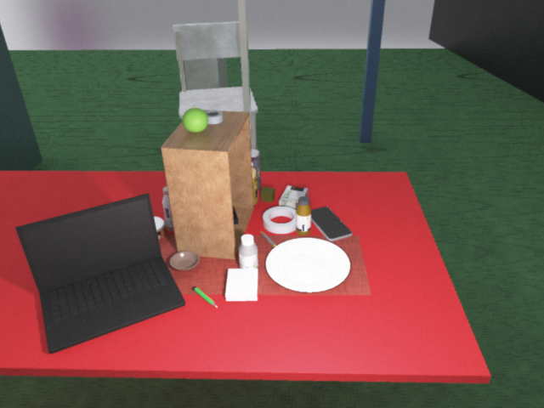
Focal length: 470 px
> How far is the box @ <292, 196> from where the picture was taken? Spell it out.
One hundred forty-nine centimetres
> How far apart are the laptop @ <99, 270> and pixel <321, 215> in real space, point to point? Spell it out.
Sixty-four centimetres
> Could you estimate how far the laptop @ <99, 270> is from the camera? Spell it out.
One hundred twenty centimetres
> The box @ <292, 196> and pixel <311, 345>: distance? Spell it out.
Fifty-seven centimetres
> Straight-line distance, pixel <197, 179> to pixel <155, 289>? Spell it out.
Twenty-nine centimetres
> How far does pixel <241, 179> lie from the point of view of this shot? Spell it out.
One hundred forty-two centimetres
> How far does pixel <483, 399> lie from the point of view of this shot? Spell it out.
One hundred sixty centimetres
